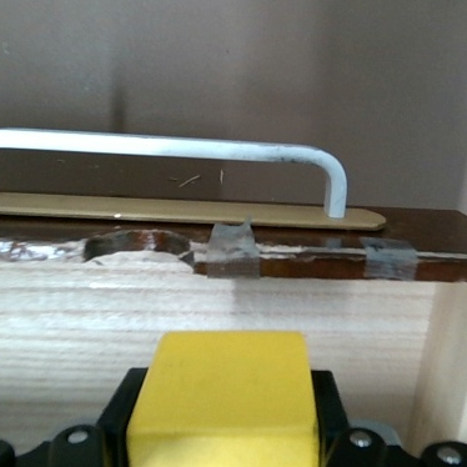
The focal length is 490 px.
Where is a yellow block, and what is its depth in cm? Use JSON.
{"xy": [221, 433], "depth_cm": 12.2}
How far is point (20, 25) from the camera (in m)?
0.318
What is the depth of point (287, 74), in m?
0.342
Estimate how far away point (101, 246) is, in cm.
17.6
